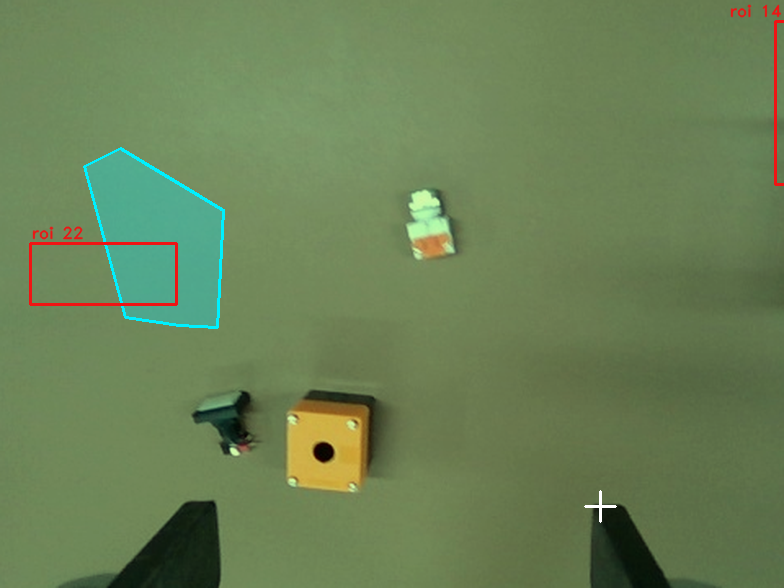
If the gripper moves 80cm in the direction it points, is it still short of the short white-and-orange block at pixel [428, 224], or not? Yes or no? No.
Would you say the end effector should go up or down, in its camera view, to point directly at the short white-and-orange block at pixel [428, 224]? Up.
